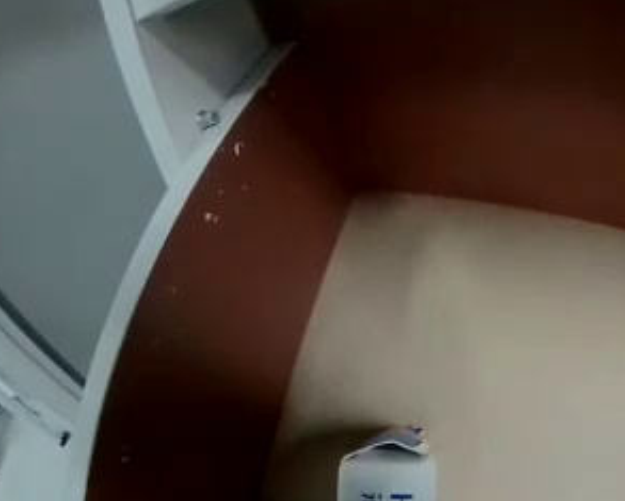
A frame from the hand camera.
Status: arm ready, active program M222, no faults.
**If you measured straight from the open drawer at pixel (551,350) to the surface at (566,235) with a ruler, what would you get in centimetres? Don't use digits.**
Seven centimetres.

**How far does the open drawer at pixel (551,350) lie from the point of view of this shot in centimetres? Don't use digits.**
Twelve centimetres.

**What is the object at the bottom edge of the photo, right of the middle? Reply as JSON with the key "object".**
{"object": "white packet or carton with blue print"}

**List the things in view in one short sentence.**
There is a reddish-brown compartment with a pale base and a light rim, a white packet with blue print, and some white and grey surfaces outside it.

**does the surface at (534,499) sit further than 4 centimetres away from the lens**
Yes.

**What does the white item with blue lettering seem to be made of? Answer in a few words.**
Paper or thin card

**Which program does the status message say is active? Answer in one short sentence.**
The active program is M222.

